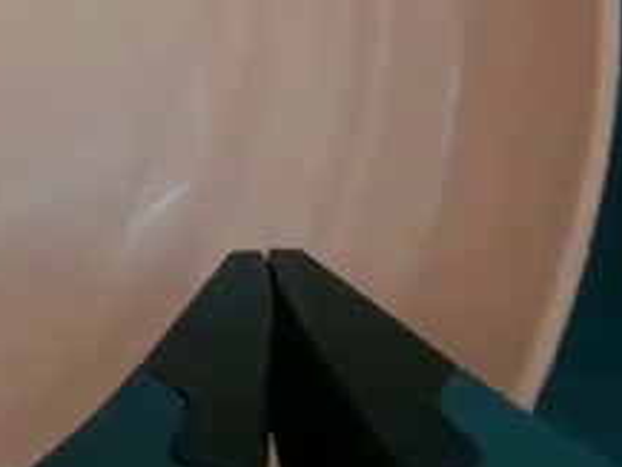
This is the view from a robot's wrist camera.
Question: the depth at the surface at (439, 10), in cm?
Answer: I'd say 14.8cm.

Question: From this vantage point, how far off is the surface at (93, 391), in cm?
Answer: I'd say 13.8cm.

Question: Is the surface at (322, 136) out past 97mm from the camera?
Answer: Yep

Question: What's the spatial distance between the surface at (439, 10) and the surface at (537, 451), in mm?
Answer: Roughly 96mm.

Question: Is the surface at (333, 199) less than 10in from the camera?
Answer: Yep

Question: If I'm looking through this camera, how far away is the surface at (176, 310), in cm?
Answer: Estimated at 14.1cm.

